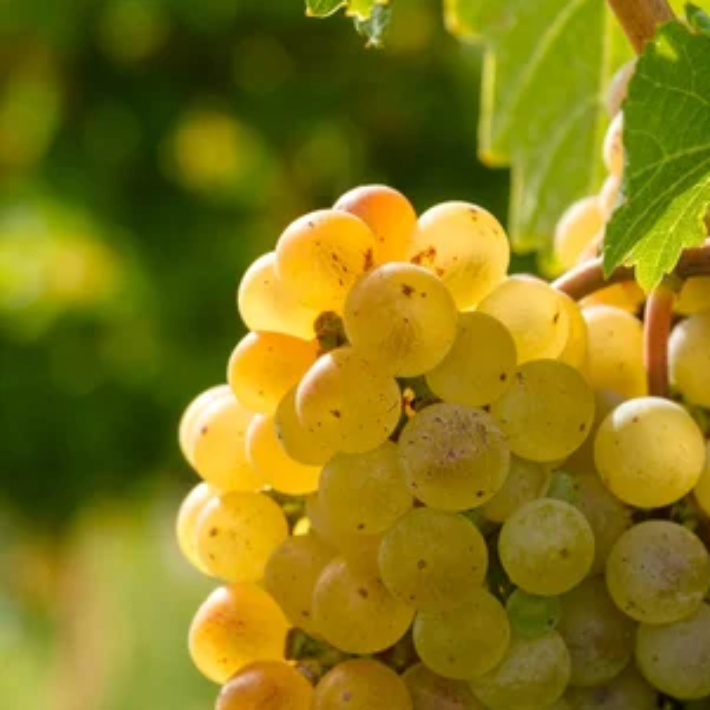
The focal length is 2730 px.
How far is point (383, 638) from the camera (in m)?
0.34
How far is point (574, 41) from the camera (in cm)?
44.8
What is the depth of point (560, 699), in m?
0.35
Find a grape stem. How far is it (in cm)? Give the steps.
Position in the image: (656, 338)
Opposite edges: (654, 395), (661, 284)
Size in pixels = sqrt((661 - 654)**2 + (395 - 284)**2) = 111 px
True size ~ 1.5 cm
Distance from the camera = focal length * true size / size in pixels = 2730 * 1.5 / 111 = 36.9 cm
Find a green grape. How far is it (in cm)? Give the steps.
Position in the image: (402, 319)
Opposite edges: (355, 284), (444, 355)
Size in pixels = sqrt((444 - 355)**2 + (355 - 284)**2) = 114 px
True size ~ 1.4 cm
Distance from the camera = focal length * true size / size in pixels = 2730 * 1.4 / 114 = 33.5 cm
